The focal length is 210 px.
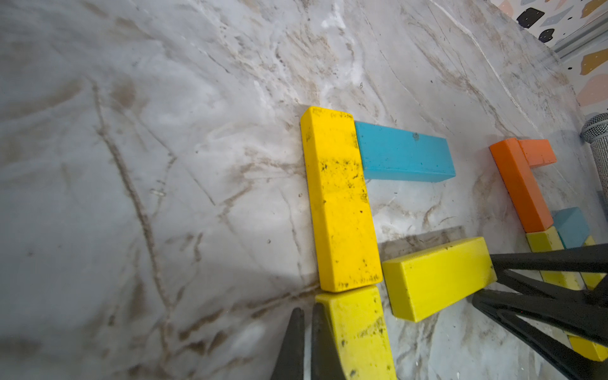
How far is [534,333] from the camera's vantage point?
0.132 meters

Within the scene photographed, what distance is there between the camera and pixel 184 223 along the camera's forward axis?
0.293 ft

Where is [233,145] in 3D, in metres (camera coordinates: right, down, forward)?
(-0.033, -0.024, 0.107)

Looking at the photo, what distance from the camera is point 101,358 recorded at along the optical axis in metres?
0.070

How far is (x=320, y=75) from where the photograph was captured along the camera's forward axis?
14.5cm

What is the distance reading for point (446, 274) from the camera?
127 millimetres

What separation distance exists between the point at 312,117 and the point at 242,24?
2.79 inches

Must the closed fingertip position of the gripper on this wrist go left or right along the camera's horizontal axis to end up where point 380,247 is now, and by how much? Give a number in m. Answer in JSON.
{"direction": "right", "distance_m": 0.049}

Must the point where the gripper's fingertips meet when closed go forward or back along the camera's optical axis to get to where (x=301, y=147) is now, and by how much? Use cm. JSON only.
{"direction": "forward", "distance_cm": 2.8}

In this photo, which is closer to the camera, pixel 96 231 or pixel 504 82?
pixel 96 231

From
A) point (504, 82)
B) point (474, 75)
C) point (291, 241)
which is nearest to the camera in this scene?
point (291, 241)

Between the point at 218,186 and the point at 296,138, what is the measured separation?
0.051 meters

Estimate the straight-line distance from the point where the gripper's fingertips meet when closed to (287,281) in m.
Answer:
0.016

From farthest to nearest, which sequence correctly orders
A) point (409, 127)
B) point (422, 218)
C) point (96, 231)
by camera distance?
point (409, 127) > point (422, 218) > point (96, 231)

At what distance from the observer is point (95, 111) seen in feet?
0.280

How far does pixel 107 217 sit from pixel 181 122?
4.6cm

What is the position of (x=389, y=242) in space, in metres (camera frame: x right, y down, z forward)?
(0.056, 0.027, 0.135)

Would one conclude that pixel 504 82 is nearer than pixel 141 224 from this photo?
No

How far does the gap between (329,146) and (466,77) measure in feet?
0.799

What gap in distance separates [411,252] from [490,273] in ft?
0.202

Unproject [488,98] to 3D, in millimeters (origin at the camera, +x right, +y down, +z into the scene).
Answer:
(227, -112, 258)

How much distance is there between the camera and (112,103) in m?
0.089

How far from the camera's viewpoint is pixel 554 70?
0.437 meters

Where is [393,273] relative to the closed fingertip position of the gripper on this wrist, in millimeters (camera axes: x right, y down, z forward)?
(51, -11, 22)

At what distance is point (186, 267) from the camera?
0.086m

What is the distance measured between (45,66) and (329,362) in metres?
0.144

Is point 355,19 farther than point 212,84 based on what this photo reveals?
Yes
